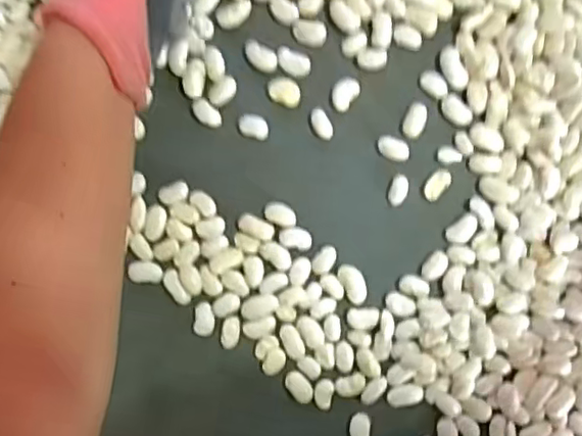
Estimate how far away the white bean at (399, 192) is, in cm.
40.7
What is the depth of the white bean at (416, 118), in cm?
40.1
